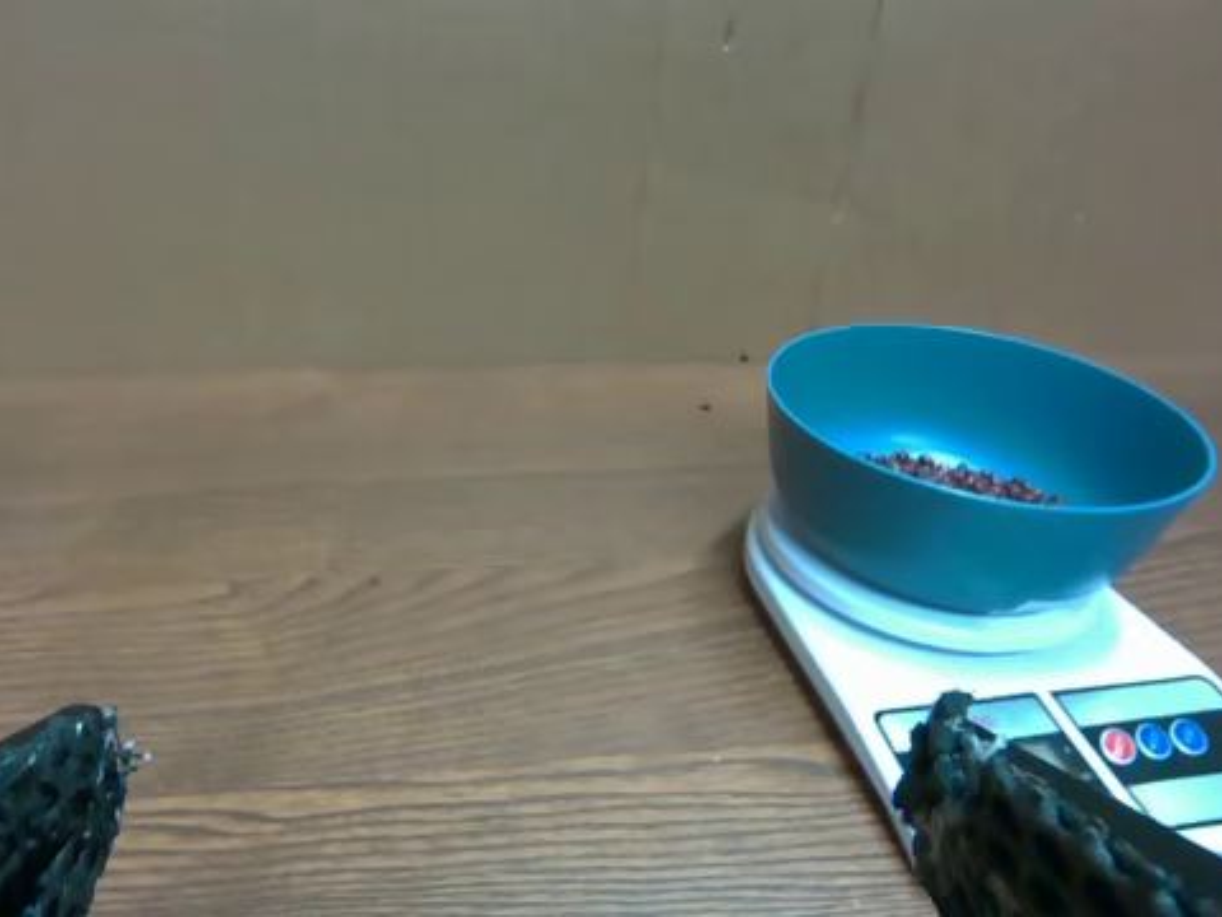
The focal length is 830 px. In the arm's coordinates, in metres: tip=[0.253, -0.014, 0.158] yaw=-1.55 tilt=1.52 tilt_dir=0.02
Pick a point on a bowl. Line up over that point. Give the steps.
Bowl: pixel (983, 520)
Going straight down, the gripper lands: below the picture
Gap right in the picture ~ 0.159 m
Gap up in the picture ~ 0.168 m
Picture right, in the arm's axes = (cos(yaw), sin(yaw)) = (cos(-1.55), sin(-1.55)) = (0.021, -1.000)
Picture up, in the arm's axes = (-sin(yaw), cos(yaw)) = (1.000, 0.021)
Move = gap right * picture right + gap up * picture up = 0.159 * (0.021, -1.000) + 0.168 * (1.000, 0.021) = (0.171, -0.155) m
New position = tip + move = (0.253, -0.014) + (0.171, -0.155) = (0.424, -0.169) m
Length of the move = sqrt(0.171**2 + (-0.155)**2) = 0.231 m
Lined up before moving (within 0.02 m)? 0.231 >= 0.02, so no
